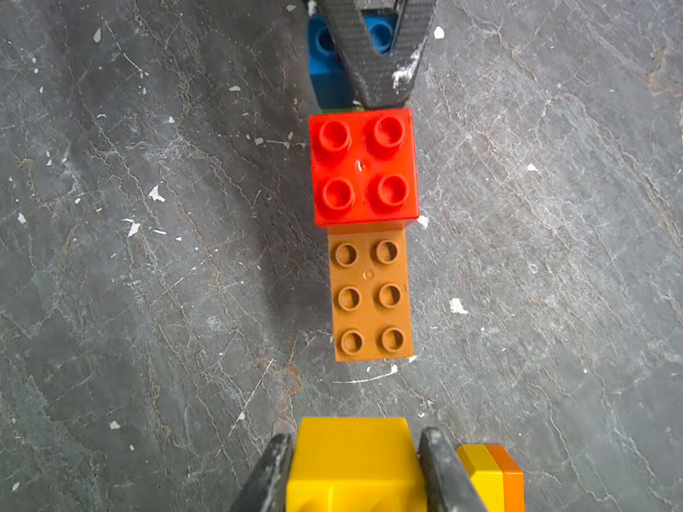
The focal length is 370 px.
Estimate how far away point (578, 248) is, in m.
0.213
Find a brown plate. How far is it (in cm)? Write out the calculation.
Position in the image: (369, 294)
Edge pixels: (331, 294), (409, 289)
Size in pixels = √((409 − 331)² + (294 − 289)²) = 78 px
True size ≈ 2.8 cm
Distance from the camera = focal length × true size / size in pixels = 370 × 2.8 / 78 = 13.3 cm
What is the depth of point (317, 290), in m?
0.218
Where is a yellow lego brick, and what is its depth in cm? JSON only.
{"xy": [352, 481], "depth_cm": 8.1}
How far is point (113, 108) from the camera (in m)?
0.236
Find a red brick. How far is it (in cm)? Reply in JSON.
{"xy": [363, 165], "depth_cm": 11.4}
